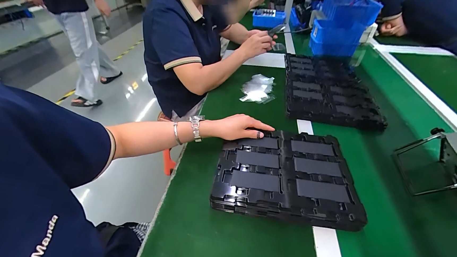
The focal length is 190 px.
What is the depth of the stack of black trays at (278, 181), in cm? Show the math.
Opposite edges: (209, 196), (367, 219)
Real size ≈ 35.0 cm
Size in pixels = √((367 - 209)² + (219 - 196)²) = 160 px
Depth = focal length · real size / size in pixels = 190 · 35.0 / 160 = 41.6 cm
